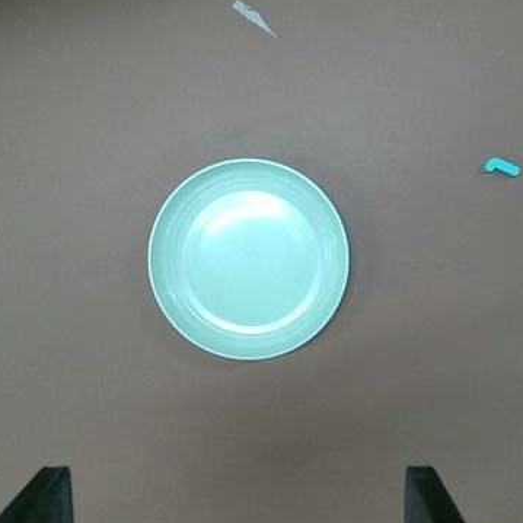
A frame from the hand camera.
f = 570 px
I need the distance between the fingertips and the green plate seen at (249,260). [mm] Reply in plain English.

From the fingertips, the distance to the green plate seen at (249,260) comes to 412 millimetres.

